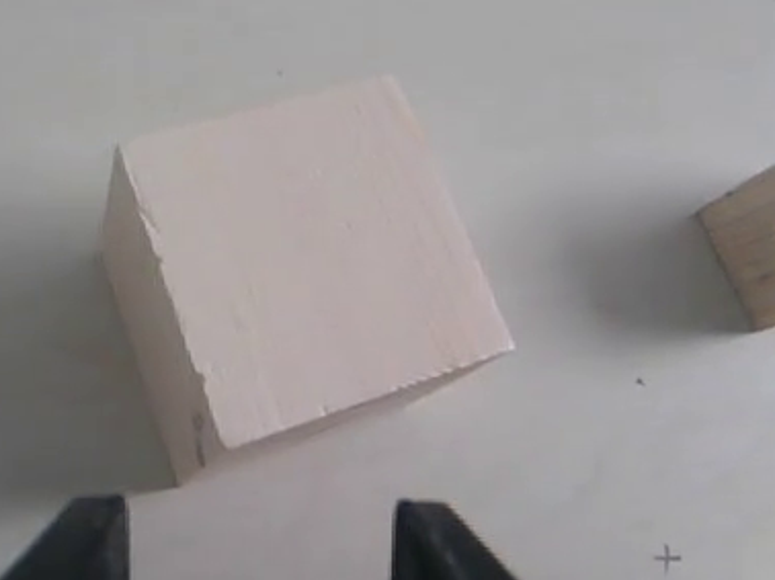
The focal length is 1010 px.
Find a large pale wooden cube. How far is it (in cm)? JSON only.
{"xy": [294, 269], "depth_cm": 24.5}
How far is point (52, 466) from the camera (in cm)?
29.7
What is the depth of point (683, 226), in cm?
36.8
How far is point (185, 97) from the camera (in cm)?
34.1
